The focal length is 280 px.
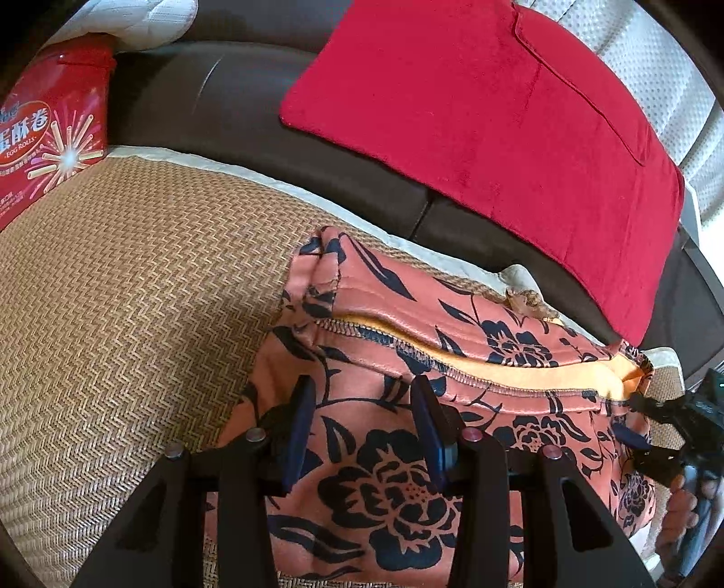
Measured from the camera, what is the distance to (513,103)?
290 mm

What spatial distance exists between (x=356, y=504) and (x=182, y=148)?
45.0 centimetres

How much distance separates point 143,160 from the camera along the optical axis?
25.9cm

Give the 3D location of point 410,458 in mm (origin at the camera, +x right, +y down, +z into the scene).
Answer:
(28, 89, 147)

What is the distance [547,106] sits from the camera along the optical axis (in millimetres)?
287

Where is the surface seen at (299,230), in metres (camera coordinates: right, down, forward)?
(-0.060, -0.076, 0.257)

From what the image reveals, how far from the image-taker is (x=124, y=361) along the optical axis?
124mm

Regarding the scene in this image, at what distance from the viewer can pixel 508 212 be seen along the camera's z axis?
35.2 centimetres

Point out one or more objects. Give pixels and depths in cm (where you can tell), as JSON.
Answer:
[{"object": "white pillow", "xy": [135, 22]}, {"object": "woven mat", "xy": [113, 339]}, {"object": "dark brown sofa", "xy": [226, 91], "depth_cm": 25.5}, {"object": "red cushion", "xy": [497, 113], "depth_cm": 29.6}, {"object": "red egg-roll tin", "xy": [45, 135]}]

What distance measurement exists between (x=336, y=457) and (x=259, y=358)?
0.074 meters

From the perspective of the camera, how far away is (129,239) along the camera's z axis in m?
0.175

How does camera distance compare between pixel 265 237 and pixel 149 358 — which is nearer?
pixel 149 358

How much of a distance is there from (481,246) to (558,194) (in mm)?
169

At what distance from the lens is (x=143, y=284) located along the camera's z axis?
0.159 m

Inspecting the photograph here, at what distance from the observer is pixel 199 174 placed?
264 mm

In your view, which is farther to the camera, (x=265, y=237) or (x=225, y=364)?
(x=265, y=237)

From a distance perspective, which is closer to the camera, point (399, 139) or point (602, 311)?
point (399, 139)

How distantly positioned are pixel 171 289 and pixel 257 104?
27.4 cm
